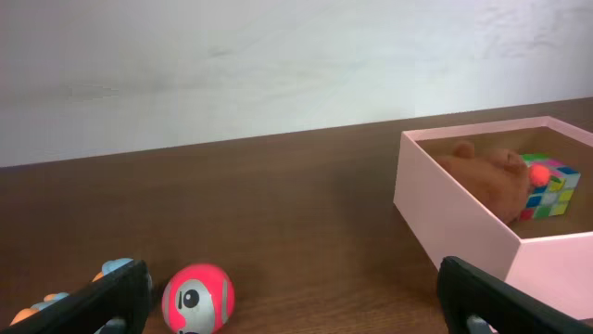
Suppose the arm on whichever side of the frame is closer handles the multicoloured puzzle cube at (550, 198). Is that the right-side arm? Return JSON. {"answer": "yes"}
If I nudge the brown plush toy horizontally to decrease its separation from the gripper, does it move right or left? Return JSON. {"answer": "left"}
